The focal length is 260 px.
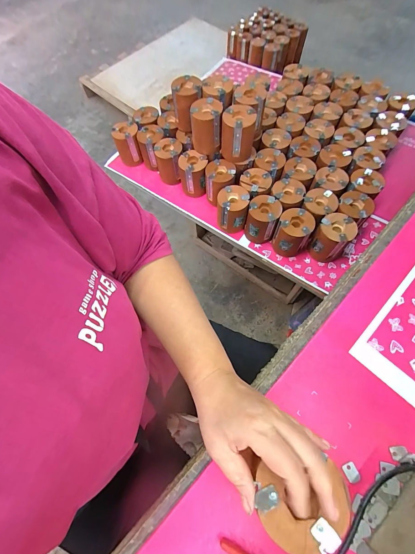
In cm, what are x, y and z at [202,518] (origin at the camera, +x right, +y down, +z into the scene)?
(-0.6, 27.4, 28.8)

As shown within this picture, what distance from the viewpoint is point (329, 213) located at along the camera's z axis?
62.7cm

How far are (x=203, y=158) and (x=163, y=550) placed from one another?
2.497 feet

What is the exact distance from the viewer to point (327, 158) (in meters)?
0.72

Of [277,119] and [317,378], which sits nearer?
[317,378]

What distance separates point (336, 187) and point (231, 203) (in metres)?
0.27

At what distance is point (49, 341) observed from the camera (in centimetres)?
16.3

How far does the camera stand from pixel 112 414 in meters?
0.22

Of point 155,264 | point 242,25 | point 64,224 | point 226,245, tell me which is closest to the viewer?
point 64,224

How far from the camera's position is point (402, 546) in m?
0.25

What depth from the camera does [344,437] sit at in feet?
1.05

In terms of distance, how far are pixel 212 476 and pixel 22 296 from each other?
298mm

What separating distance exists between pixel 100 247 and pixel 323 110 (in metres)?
0.86

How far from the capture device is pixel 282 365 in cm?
35.5

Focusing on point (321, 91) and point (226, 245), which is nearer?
point (321, 91)

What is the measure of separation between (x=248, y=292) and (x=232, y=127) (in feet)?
2.30

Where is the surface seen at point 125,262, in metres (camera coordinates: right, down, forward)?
(-0.086, -0.015, 0.268)

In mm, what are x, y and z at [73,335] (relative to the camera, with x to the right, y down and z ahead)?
(-95, 41, 178)

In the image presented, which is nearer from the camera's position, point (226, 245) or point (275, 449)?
point (275, 449)

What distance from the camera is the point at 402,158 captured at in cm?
81.8

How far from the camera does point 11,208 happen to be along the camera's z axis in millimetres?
148

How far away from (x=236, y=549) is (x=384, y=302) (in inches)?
14.13

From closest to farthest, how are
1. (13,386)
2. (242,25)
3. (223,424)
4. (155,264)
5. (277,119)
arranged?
(13,386), (223,424), (155,264), (277,119), (242,25)
